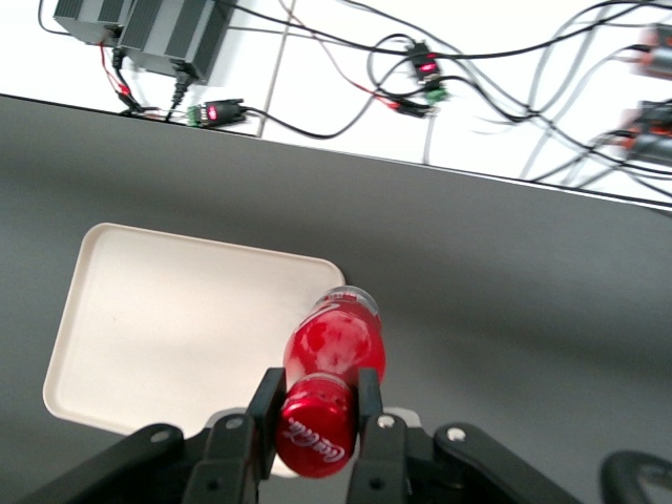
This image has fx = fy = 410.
Q: Give me the range from the camera to the point at (468, 326). Answer in a sentence.
A: The camera is 49.5 centimetres from the point at (468, 326).
Q: please estimate depth for the point at (185, 428)
Answer in a sentence.
A: It's 51.8 centimetres away.
Q: Of the point at (209, 474) and the point at (288, 253), which sits deeper in the scene? Answer in a sentence.
A: The farther one is the point at (288, 253).
Q: the depth at the point at (410, 269)? Answer in a sentence.
A: The depth is 51.5 centimetres.
Q: Between the point at (468, 326) and the point at (410, 269), what's the distance? Answer in a sentence.
A: It comes to 9.9 centimetres.
Q: Measure the straight-line distance from the point at (209, 474) to the point at (641, 293). Answer in a sentence.
A: That's roughly 55.2 centimetres.
